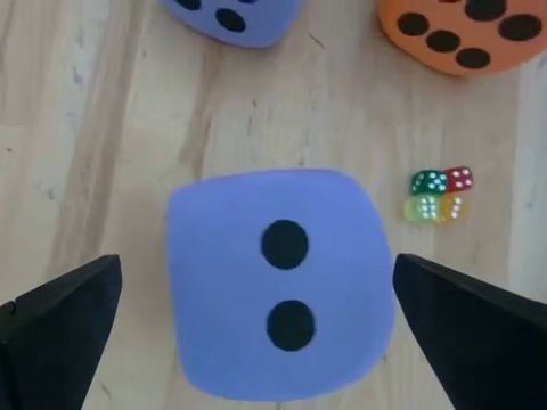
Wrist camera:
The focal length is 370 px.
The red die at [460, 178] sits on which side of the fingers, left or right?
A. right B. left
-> A.
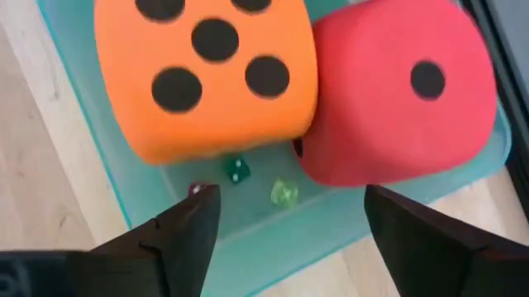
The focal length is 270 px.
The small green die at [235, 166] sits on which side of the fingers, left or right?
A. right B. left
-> B.
